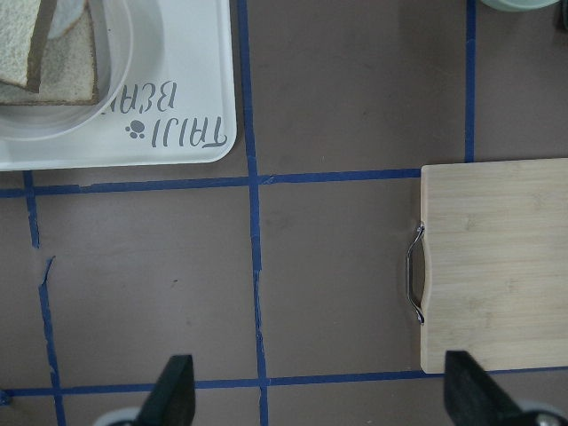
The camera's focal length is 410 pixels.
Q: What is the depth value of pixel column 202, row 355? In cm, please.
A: About 48.2 centimeters
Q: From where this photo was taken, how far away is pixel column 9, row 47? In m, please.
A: About 0.369 meters
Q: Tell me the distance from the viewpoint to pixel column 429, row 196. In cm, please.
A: About 44.1 centimeters
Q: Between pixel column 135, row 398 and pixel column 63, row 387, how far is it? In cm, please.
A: About 8.5 centimeters
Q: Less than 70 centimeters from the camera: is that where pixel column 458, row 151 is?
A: Yep
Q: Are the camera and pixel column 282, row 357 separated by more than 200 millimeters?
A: Yep
